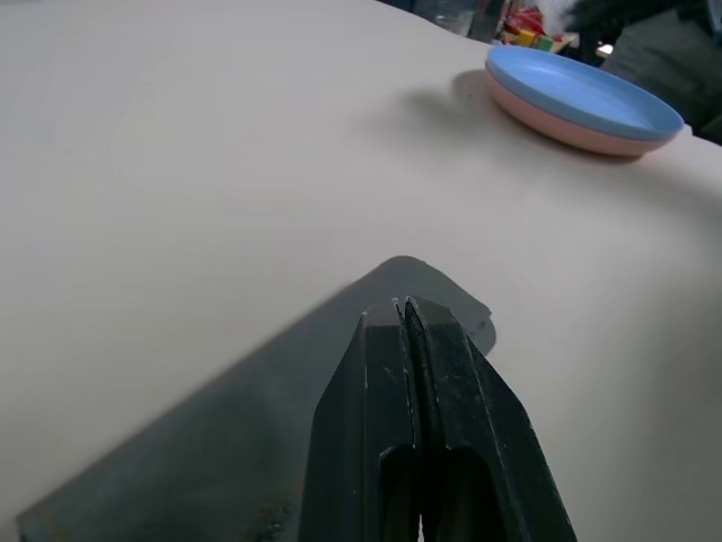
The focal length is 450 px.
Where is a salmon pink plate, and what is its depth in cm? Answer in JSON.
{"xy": [564, 123], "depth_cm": 34.6}
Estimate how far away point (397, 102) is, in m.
0.378
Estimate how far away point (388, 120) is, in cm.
34.9
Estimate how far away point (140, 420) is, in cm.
14.4
